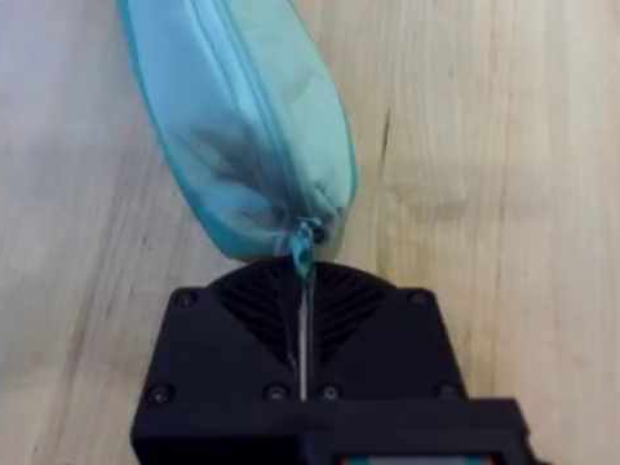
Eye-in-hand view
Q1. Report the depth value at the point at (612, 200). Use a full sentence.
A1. The z-distance from the camera to the point at (612, 200) is 25.7 centimetres.

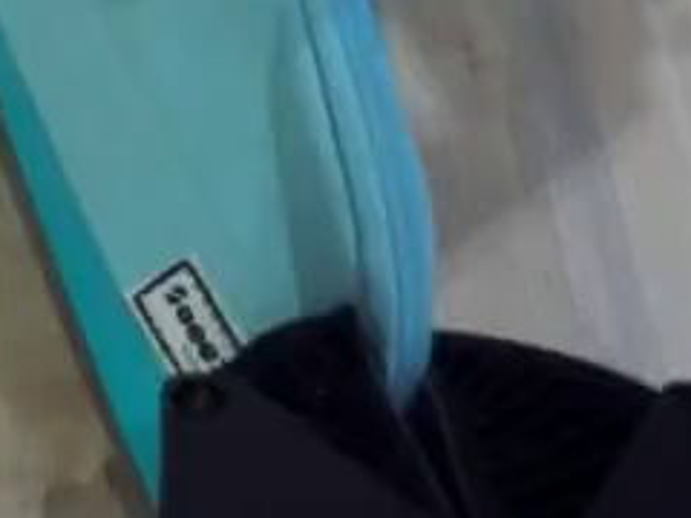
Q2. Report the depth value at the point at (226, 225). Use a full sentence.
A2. The z-distance from the camera to the point at (226, 225) is 20.2 centimetres.

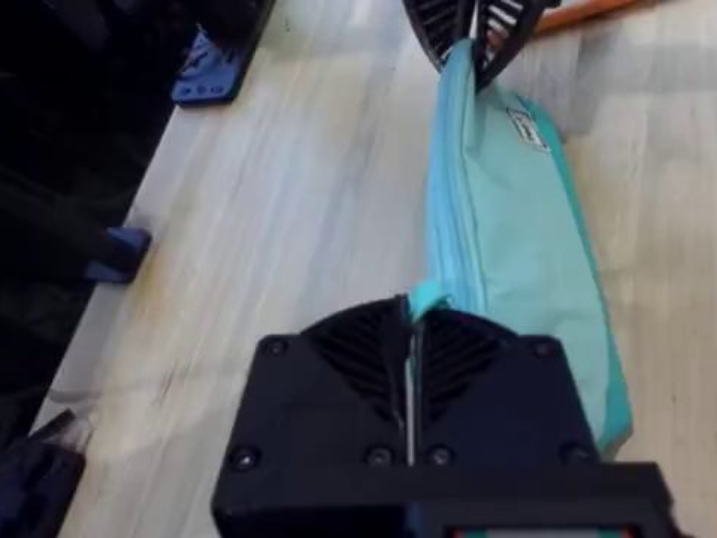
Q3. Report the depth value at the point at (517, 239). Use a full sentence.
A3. The z-distance from the camera to the point at (517, 239) is 24.0 centimetres.

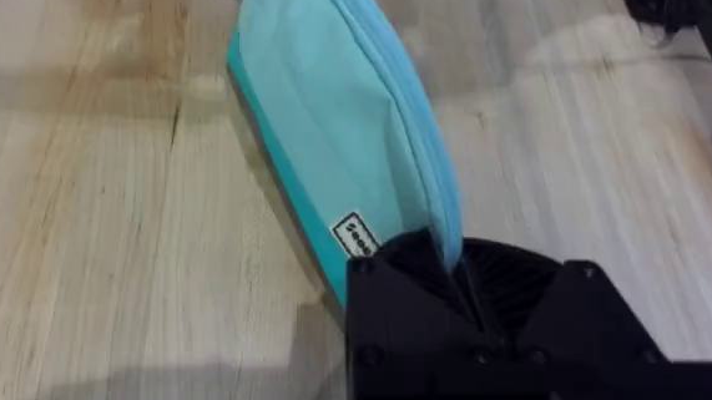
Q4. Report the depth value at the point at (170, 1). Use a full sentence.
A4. The z-distance from the camera to the point at (170, 1) is 31.6 centimetres.

